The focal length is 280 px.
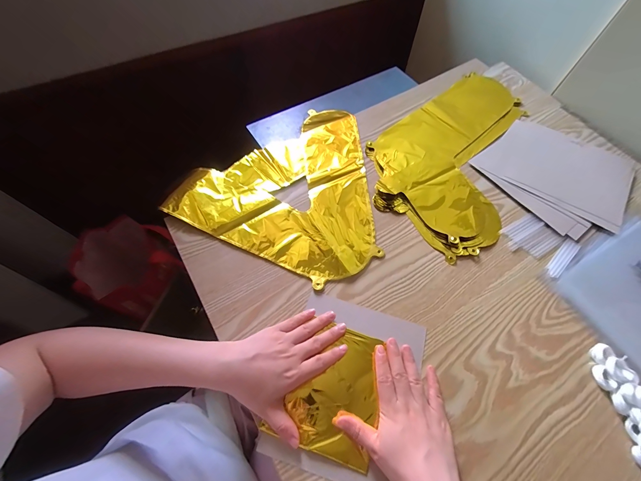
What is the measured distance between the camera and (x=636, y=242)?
1.444 ft

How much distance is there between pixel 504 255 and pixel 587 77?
17.24 inches

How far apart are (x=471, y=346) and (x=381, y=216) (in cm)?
22.5

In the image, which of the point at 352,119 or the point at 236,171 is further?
the point at 352,119

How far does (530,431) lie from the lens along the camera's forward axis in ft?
1.07

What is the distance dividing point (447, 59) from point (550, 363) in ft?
3.06

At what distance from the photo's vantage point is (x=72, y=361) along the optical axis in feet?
0.94

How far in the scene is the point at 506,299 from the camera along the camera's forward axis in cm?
40.1

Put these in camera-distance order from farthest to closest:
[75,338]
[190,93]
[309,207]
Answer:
[190,93] > [309,207] > [75,338]

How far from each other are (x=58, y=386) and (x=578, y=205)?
76.4 cm

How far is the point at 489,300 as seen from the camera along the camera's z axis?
1.309ft

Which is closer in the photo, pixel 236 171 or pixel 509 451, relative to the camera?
pixel 509 451

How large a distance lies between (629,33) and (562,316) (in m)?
0.51

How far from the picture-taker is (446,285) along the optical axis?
40.8 cm

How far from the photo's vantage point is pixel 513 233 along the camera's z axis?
450 mm

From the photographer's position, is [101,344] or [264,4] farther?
[264,4]

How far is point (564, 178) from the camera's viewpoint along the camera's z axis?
19.79 inches

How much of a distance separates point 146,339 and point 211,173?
11.61 inches

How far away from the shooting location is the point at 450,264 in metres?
0.42

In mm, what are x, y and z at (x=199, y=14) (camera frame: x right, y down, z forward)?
(-388, -727, 900)

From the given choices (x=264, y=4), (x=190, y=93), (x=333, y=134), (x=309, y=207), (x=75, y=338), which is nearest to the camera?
(x=75, y=338)

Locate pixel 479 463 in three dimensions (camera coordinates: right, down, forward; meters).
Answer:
(0.178, 0.249, 0.312)

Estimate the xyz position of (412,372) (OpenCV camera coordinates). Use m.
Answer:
(0.113, 0.161, 0.340)
